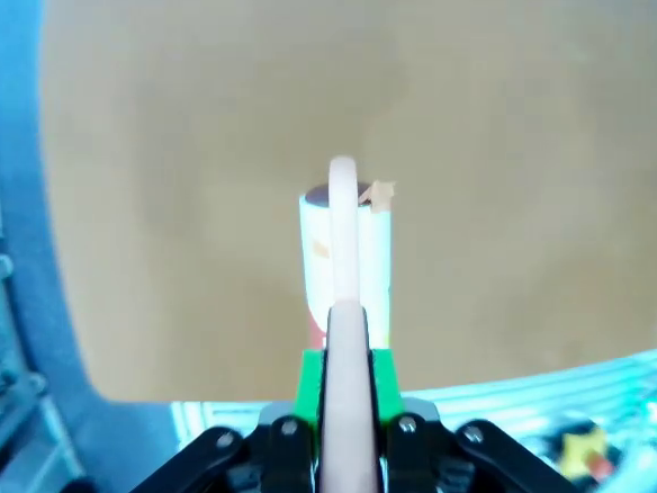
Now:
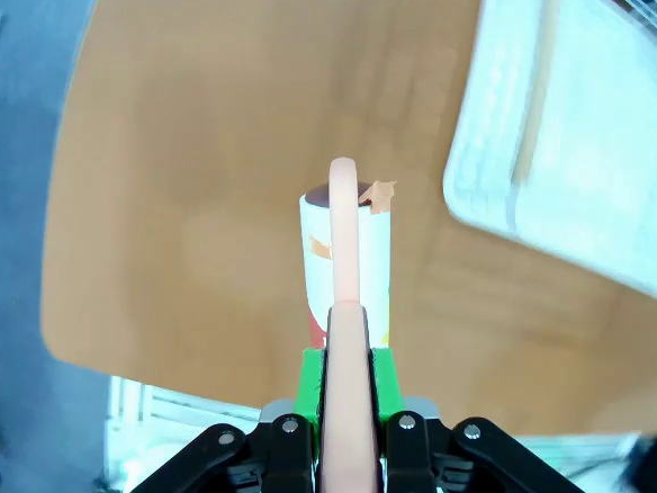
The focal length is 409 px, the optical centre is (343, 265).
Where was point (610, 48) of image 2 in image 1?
out of view
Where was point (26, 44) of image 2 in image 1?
[23, 127]
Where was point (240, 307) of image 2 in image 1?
[252, 311]
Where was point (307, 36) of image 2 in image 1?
[228, 43]
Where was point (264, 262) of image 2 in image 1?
[260, 263]
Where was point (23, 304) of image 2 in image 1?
hidden
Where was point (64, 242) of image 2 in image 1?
[86, 298]
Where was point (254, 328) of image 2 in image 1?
[271, 326]
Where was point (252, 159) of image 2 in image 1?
[217, 173]
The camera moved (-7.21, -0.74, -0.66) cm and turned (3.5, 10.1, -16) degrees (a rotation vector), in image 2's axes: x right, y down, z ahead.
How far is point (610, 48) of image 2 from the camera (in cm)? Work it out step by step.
In image 1: out of view, so can't triangulate
Estimated depth ≈ 37.4 cm
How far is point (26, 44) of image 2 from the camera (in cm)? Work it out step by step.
In image 1: (23, 127)
Lens distortion: too large to triangulate
Estimated depth ≈ 85.9 cm
